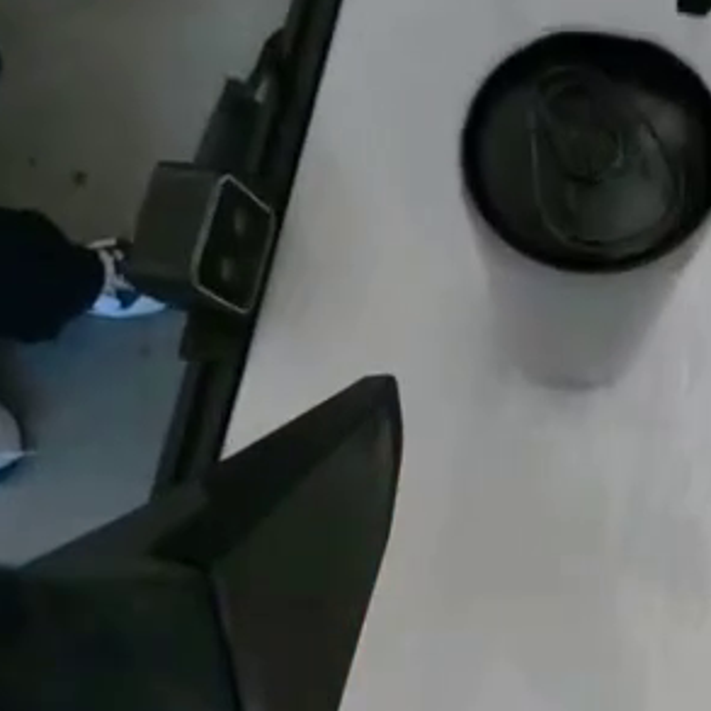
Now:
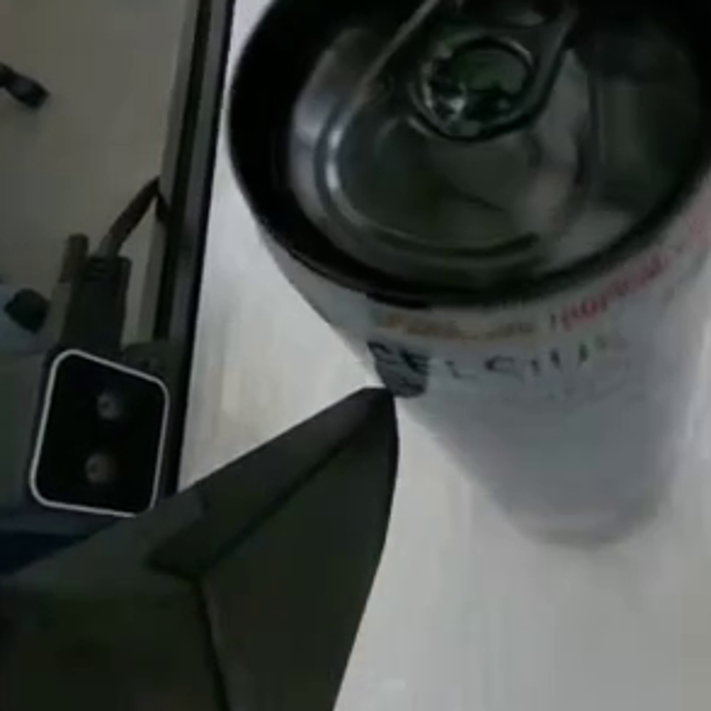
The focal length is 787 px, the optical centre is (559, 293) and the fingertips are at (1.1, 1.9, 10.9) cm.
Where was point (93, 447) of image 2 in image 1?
[226, 251]
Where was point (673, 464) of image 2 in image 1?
[635, 355]
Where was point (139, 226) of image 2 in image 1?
[265, 76]
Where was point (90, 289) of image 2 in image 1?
[237, 124]
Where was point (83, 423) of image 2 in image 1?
[225, 232]
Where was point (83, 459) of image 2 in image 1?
[220, 259]
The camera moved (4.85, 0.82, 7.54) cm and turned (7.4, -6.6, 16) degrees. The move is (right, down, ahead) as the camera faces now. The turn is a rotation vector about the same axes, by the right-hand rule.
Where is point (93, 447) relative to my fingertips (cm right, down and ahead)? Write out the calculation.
Same point in image 1: (226, 251)
Lens distortion: small
Without the rotation = (226, 251) rotated by (-7.4, 6.6, -16) degrees = (340, 430)
Disparity in x = 340 - 93 = 247 px
Pixels from centre = 340 - 559 = -219 px
Depth = (focal length · move right - pixels from centre · move ahead) / disparity = (787 · 4.85 - (-219) · 7.54) / 247 = (3816.95 - (-1651.26)) / 247 = 5468.21 / 247 = 22.1 cm
Right of the camera = (x - centre x) · depth / focal length = (93 - 559) · 22.1 / 787 = -13.1 cm
Down from the camera = (y - centre y) · depth / focal length = (447 - 293) · 22.1 / 787 = 4.3 cm
From the fingertips = (right, down, depth) - fingertips = (-13.1, 4.3, 22.1) - (1.1, 1.9, 10.9) = (-14.2, 2.4, 11.2) cm
If I closed now, would that point be between the fingertips? no
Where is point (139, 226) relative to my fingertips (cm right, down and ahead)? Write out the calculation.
Same point in image 1: (265, 76)
Lens distortion: small
Without the rotation = (265, 76) rotated by (-7.4, 6.6, -16) degrees = (337, 258)
Disparity in x = 337 - 139 = 198 px
Pixels from centre = 337 - 559 = -222 px
Depth = (focal length · move right - pixels from centre · move ahead) / disparity = (787 · 4.85 - (-222) · 7.54) / 198 = (3816.95 - (-1673.88)) / 198 = 5490.83 / 198 = 27.7 cm
Right of the camera = (x - centre x) · depth / focal length = (139 - 559) · 27.7 / 787 = -14.8 cm
Down from the camera = (y - centre y) · depth / focal length = (226 - 293) · 27.7 / 787 = -2.4 cm
From the fingertips = (right, down, depth) - fingertips = (-14.8, -2.4, 27.7) - (1.1, 1.9, 10.9) = (-15.9, -4.3, 16.8) cm
If I closed now, would that point be between the fingertips? no
